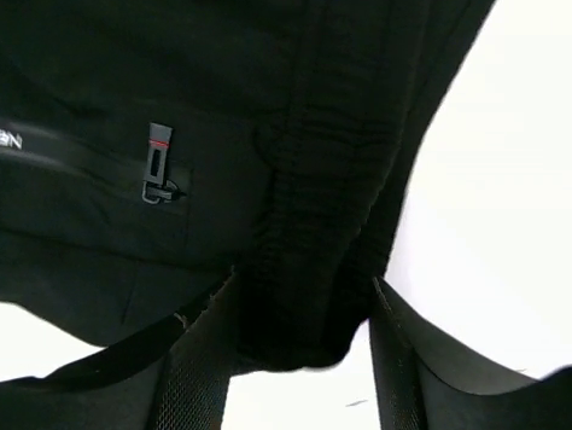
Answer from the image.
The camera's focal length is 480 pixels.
What's the distance from my viewpoint to the gathered waistband at pixel (311, 228) (cm)? Leave out the unit. Answer: 15.9
Is the separation between the spot at (182, 238) and the camera under 9.6 cm? Answer: no
Find the distance between the spot at (188, 413) and the camera. Use cm. Leave out the unit. Answer: 9.4
Tell me the distance from the viewpoint to the spot at (132, 414). Use cm. Leave out the unit. Answer: 6.8
What depth does the camera see the spot at (311, 225) at (cm)? Leave out the unit. Answer: 15.9
Which of these two is further from the camera: the spot at (35, 156), the spot at (546, 268)? Answer: spot at (546, 268)
